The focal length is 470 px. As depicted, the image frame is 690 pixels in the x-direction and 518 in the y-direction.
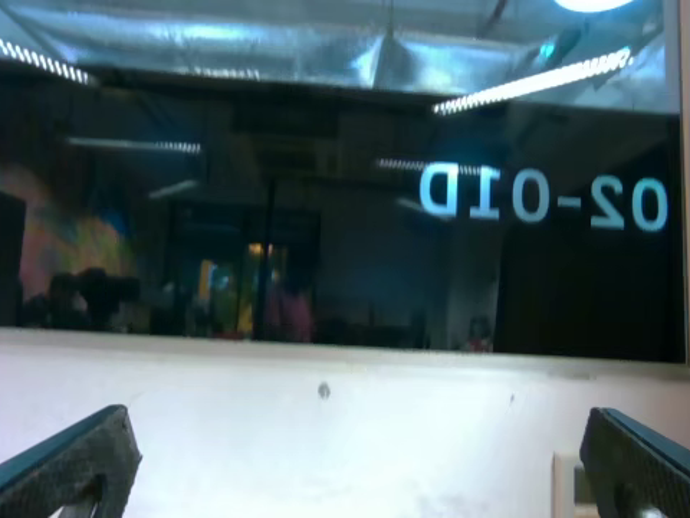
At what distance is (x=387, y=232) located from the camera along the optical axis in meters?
0.720

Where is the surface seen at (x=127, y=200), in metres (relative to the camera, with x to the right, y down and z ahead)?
(-0.328, -0.088, 0.714)

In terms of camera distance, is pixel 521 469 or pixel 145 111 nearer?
pixel 521 469

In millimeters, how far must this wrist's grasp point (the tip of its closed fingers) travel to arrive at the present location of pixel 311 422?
609

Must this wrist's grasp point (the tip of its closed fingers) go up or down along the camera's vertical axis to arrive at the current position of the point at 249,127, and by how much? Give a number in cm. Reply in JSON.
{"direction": "up", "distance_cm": 23.9}

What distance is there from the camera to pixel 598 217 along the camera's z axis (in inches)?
28.77

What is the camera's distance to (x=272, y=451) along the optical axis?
66.2 cm

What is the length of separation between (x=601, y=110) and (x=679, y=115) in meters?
0.135

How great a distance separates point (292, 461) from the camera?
661 millimetres

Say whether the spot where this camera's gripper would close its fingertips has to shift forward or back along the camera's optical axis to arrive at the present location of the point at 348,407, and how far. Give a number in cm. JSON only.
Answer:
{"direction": "forward", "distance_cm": 57.6}

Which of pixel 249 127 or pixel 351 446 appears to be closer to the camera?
pixel 351 446

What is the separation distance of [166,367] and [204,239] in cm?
19.3

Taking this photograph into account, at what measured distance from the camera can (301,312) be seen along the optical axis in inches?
27.74

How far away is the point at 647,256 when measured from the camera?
726 millimetres

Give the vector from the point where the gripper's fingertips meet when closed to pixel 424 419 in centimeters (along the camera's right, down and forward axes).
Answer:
(11.2, 19.7, 57.5)

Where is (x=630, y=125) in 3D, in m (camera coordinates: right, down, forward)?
(0.472, -0.220, 0.747)

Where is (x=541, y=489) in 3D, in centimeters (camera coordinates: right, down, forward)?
(28.4, 33.3, 66.0)

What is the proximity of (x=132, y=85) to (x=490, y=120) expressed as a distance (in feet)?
1.857

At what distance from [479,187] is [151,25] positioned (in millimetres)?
577

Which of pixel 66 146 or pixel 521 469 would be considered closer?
pixel 521 469

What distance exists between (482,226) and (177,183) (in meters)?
0.475

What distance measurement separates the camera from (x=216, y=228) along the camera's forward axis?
2.342 feet

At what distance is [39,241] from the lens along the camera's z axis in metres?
0.704

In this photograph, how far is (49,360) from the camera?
67.5 cm

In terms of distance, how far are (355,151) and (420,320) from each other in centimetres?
28.0
